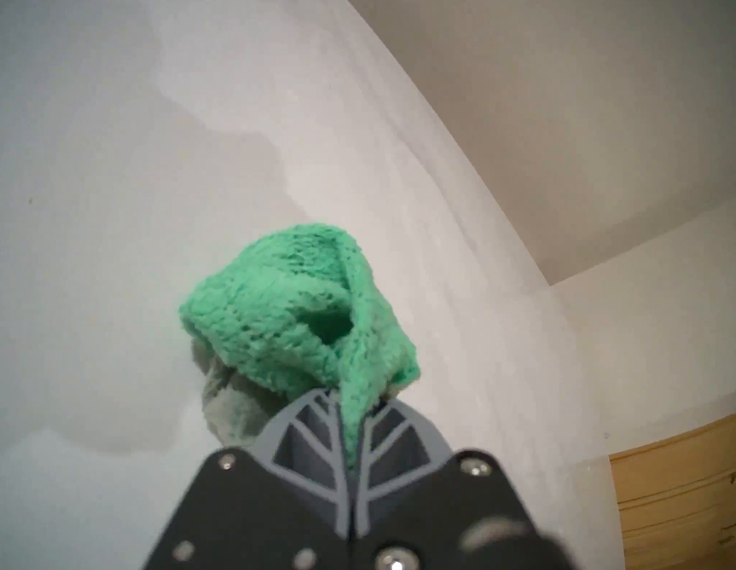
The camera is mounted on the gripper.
Query: Am I right that pixel <216, 385> is closer to the camera than pixel <644, 43>, or not?
Result: yes
Query: Find the real distance, not the image one, between pixel <216, 385> and pixel <541, 233>. Answer in mm.
Result: 1090
Query: What distance separates pixel <573, 443> from the camera in mm?
Result: 436
Query: Which has the larger depth value, pixel <676, 132> or pixel <34, 451>?
Result: pixel <676, 132>
Query: What depth would a depth sensor at the camera report for the small teal-green fuzzy terry cloth at <296, 309> in mm?
Result: 101
Query: Who is nearer to the camera, pixel <541, 233> or pixel <33, 448>?
Result: pixel <33, 448>
Query: Next, the distance between pixel <573, 443> and the small teal-green fuzzy terry cloth at <296, 309>. Answer in mm.
Result: 491
